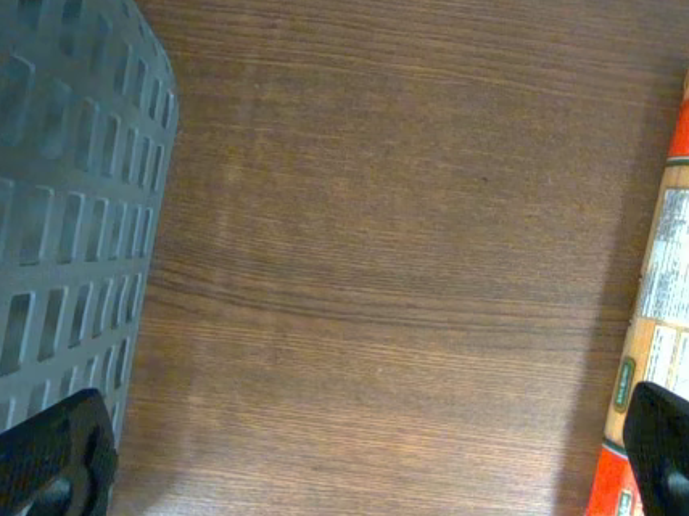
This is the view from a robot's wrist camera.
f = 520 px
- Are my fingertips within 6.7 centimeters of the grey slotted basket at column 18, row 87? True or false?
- false
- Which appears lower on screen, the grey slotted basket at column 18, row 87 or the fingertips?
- the fingertips
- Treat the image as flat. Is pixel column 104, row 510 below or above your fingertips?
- below
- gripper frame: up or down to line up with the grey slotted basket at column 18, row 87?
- up
